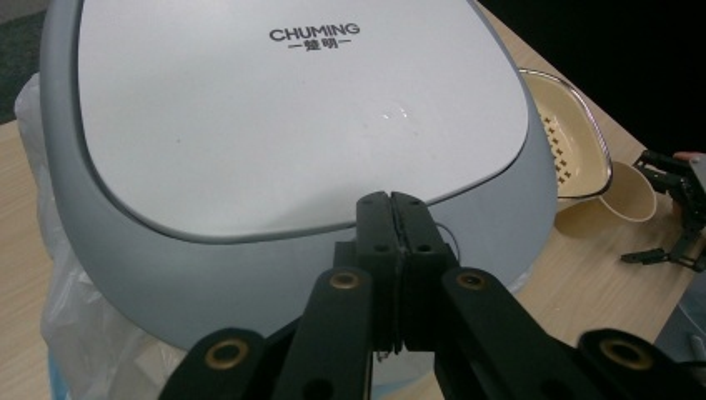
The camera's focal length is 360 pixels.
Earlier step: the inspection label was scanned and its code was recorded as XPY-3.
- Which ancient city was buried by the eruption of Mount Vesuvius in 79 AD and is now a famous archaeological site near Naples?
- The ancient city was Pompeii.
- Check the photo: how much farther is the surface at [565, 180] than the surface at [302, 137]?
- Around 212 millimeters
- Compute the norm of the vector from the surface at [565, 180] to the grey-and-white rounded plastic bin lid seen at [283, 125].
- Around 307 millimeters
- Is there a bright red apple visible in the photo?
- No, there is no bright red apple in view.
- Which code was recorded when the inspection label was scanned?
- The recorded code was XPY-3.
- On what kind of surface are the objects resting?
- The objects are resting on a light wood-coloured tabletop.
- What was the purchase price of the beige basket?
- The photo cannot show this.
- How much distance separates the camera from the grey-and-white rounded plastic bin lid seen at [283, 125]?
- Around 124 millimeters
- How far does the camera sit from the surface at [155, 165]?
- Around 112 millimeters
